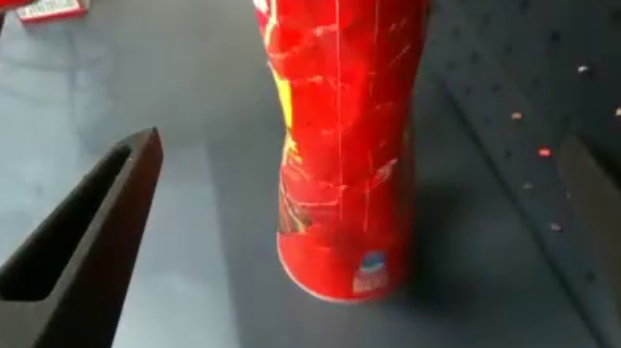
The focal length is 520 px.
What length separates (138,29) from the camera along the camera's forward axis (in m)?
0.383

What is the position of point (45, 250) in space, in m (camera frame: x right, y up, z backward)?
(-0.044, -0.013, -0.088)

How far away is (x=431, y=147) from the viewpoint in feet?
0.998

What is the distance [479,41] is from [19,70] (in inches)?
11.90

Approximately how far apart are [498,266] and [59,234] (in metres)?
0.222

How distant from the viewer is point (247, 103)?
332mm

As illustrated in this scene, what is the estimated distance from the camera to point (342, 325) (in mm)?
248

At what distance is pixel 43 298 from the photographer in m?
0.084

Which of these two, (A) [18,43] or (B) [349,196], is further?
(A) [18,43]

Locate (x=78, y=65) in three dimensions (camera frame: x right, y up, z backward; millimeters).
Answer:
(-160, 75, -359)

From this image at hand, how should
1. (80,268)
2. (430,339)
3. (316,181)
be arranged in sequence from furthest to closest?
(430,339) → (316,181) → (80,268)

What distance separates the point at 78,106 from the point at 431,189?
22.8 centimetres

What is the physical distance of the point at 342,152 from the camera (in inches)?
6.56

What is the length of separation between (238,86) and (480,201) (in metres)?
0.170

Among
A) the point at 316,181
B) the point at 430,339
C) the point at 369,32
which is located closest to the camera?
the point at 369,32

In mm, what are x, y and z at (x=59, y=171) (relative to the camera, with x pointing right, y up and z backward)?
(-146, 2, -304)

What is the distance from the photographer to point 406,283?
25.9 centimetres

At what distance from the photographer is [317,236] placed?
0.674 ft

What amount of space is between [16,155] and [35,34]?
120 mm

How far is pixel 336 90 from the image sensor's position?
14.6 centimetres

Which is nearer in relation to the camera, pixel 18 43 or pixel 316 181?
pixel 316 181

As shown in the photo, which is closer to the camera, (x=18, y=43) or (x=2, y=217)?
(x=2, y=217)
